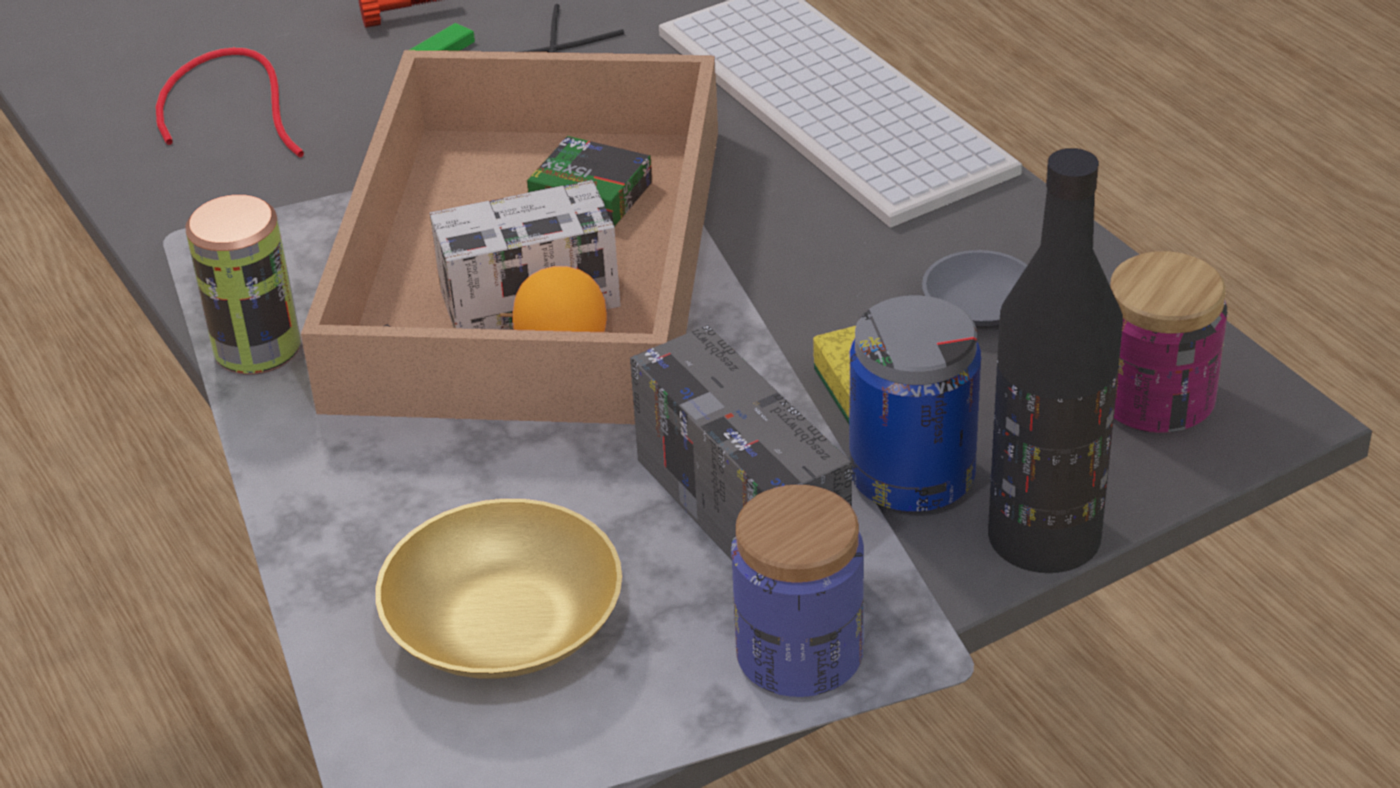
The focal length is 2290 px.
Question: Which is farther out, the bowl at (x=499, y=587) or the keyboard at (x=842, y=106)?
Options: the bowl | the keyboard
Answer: the keyboard

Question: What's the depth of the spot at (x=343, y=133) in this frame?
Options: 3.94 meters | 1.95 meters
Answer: 1.95 meters

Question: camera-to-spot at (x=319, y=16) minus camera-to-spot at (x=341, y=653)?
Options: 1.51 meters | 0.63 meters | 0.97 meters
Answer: 0.63 meters

